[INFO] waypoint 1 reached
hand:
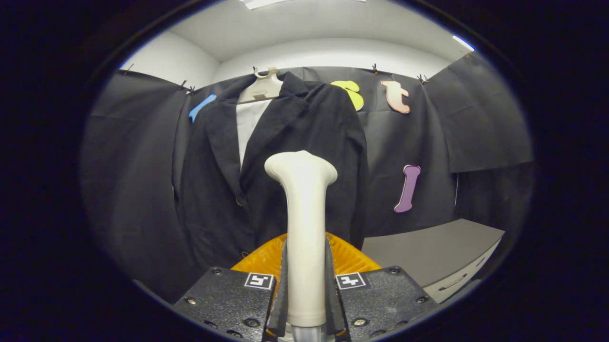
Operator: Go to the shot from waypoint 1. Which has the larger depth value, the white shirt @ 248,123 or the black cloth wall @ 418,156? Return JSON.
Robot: {"value": "black cloth wall"}
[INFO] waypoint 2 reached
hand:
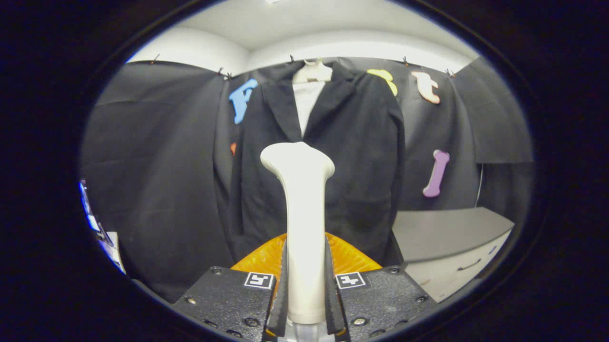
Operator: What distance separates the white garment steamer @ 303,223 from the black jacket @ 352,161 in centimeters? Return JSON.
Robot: {"value_cm": 22.0}
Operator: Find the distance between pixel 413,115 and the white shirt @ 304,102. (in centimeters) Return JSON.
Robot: {"value_cm": 72.5}
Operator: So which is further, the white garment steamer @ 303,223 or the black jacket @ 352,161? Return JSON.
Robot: {"value": "black jacket"}
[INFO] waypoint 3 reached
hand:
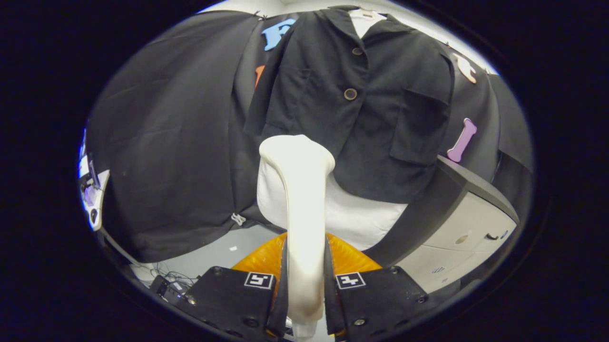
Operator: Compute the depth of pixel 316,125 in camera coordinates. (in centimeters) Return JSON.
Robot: {"value_cm": 28.7}
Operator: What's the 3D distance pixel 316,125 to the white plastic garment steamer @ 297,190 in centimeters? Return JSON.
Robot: {"value_cm": 19.8}
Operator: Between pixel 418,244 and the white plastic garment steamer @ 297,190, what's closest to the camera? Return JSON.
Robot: {"value": "white plastic garment steamer @ 297,190"}
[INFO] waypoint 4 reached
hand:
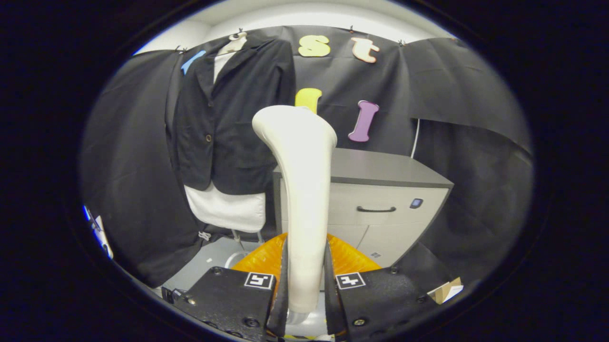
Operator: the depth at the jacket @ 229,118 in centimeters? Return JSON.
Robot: {"value_cm": 41.4}
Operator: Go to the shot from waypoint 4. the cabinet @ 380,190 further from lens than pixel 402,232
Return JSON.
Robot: {"value": false}
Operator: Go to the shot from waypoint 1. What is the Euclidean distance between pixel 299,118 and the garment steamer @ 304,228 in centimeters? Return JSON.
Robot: {"value_cm": 22.7}
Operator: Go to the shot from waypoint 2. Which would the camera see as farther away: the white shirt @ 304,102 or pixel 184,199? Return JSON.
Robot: {"value": "pixel 184,199"}
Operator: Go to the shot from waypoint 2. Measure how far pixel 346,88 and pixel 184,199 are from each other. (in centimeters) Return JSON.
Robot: {"value_cm": 90.2}
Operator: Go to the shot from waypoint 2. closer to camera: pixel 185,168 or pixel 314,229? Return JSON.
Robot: {"value": "pixel 314,229"}
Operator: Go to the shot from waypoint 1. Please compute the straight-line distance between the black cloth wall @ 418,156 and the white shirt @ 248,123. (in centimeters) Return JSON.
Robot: {"value_cm": 90.6}
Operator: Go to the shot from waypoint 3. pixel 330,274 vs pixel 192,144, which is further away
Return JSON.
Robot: {"value": "pixel 192,144"}
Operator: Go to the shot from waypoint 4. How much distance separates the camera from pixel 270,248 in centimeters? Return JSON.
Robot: {"value_cm": 10.4}
